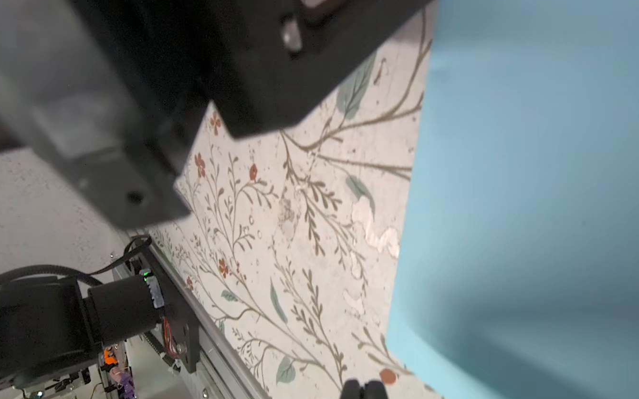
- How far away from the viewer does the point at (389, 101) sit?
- 11.9 cm, roughly.
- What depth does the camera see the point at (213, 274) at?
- Close to 28.5 cm.
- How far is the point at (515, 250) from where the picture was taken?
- Approximately 8.8 cm.
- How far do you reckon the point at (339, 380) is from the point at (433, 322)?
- About 7.7 cm, straight-line.
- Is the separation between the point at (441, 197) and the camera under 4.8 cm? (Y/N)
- N.
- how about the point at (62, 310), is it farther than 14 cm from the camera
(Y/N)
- Y.
